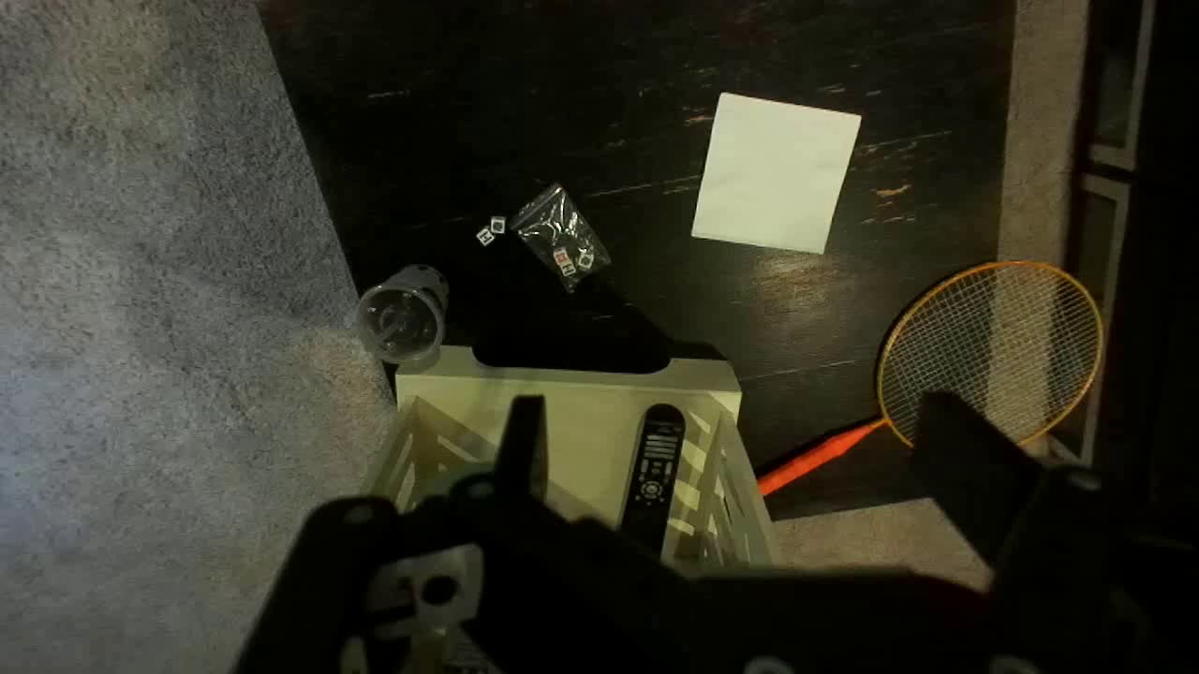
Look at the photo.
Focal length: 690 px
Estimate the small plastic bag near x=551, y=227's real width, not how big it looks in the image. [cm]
7.3cm

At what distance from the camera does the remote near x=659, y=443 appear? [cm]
82.2cm

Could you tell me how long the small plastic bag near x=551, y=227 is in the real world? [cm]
11.1cm

